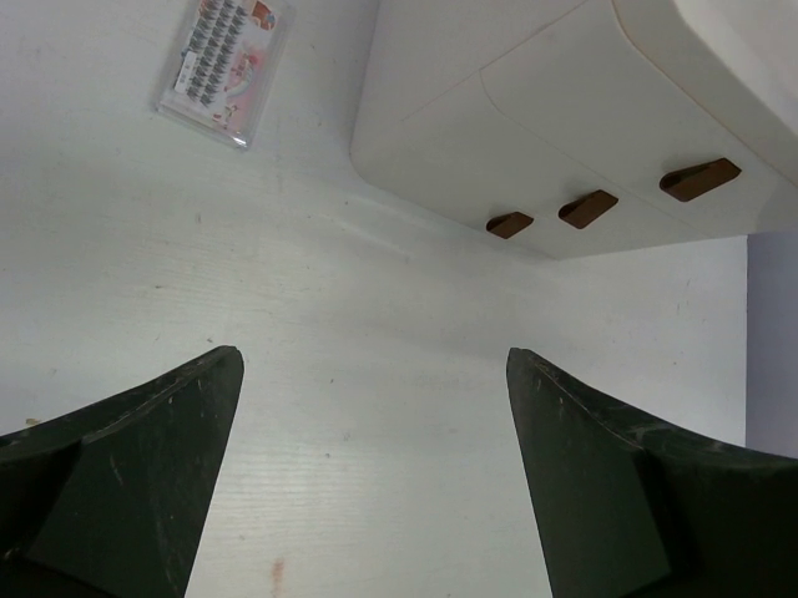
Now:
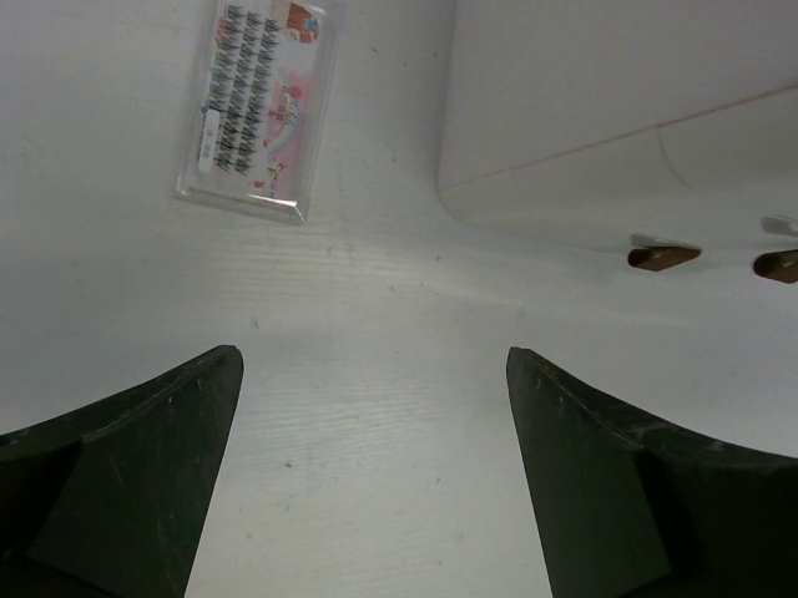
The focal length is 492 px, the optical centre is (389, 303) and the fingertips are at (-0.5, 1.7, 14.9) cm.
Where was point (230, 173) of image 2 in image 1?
[196, 102]
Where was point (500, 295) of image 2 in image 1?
[392, 243]
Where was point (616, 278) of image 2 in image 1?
[476, 243]
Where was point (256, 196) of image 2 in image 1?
[214, 123]
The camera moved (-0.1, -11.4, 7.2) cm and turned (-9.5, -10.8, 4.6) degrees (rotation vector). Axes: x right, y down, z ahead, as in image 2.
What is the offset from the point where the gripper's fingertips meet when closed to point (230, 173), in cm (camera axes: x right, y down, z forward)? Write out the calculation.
Same point in image 1: (196, 102)
Lens distortion: small
Corrected for the turn = (196, 102) rotated by (9.5, 10.8, -4.6) degrees = (267, 28)
Disparity in y = 28 - 173 = -145 px
Pixels from centre = 28 - 303 = -275 px
Depth = (focal length * move down - pixels from centre * move ahead) / disparity = (492 * (-11.4) - (-275) * 7.2) / (-145) = (-5608.8 - (-1980)) / (-145) = -3628.8 / (-145) = 25.0 cm
Right of the camera ~ -8.2 cm
Down from the camera ~ -6.7 cm
Offset = (right, down, depth) - fingertips = (-8.2, -6.7, 25.0) - (-0.5, 1.7, 14.9) = (-7.7, -8.4, 10.1) cm
Would closing now pinch that exact spot? no
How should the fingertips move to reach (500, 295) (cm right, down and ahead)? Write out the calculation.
Same point in image 1: (392, 243)
Lens distortion: small
Corrected for the turn = (392, 243) rotated by (9.5, 10.8, -4.6) degrees = (479, 152)
Disparity in y = 152 - 295 = -143 px
Pixels from centre = 152 - 303 = -151 px
Depth = (focal length * move down - pixels from centre * move ahead) / disparity = (492 * (-11.4) - (-151) * 7.2) / (-143) = (-5608.8 - (-1087.2)) / (-143) = -4521.6 / (-143) = 31.6 cm
Right of the camera = (x - centre x) * depth / focal length = (500 - 389) * 31.6 / 492 = 7.1 cm
Down from the camera = (y - centre y) * depth / focal length = (295 - 303) * 31.6 / 492 = -0.5 cm
Offset = (right, down, depth) - fingertips = (7.1, -0.5, 31.6) - (-0.5, 1.7, 14.9) = (7.6, -2.2, 16.7) cm
Would closing now pinch that exact spot? no
